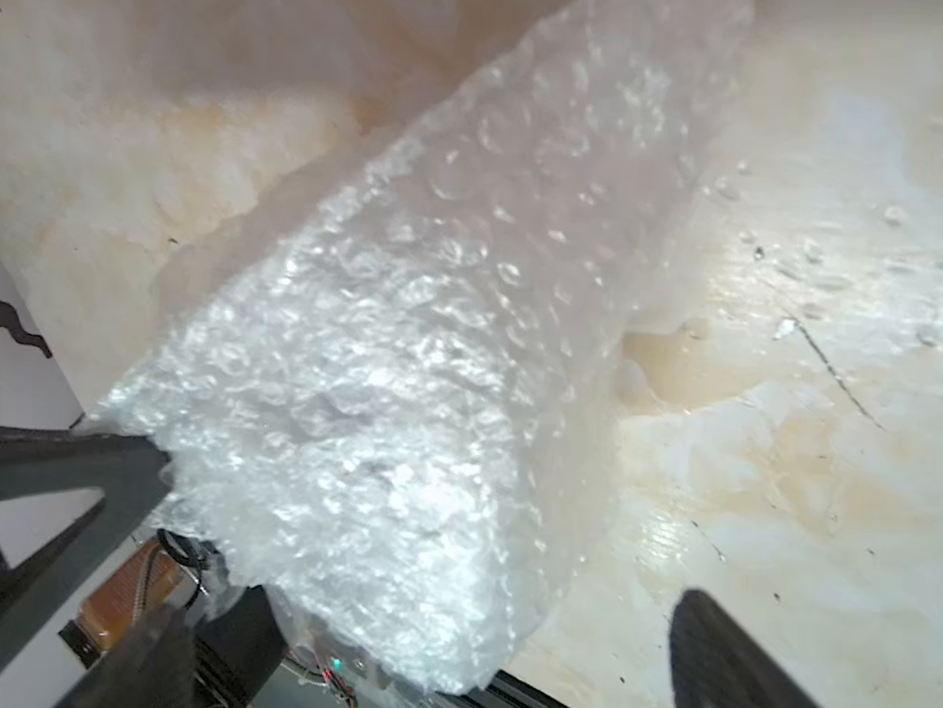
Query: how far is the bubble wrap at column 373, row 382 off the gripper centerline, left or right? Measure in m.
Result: 0.013 m left or so.
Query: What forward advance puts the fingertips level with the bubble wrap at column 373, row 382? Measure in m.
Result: Around 0.042 m forward.
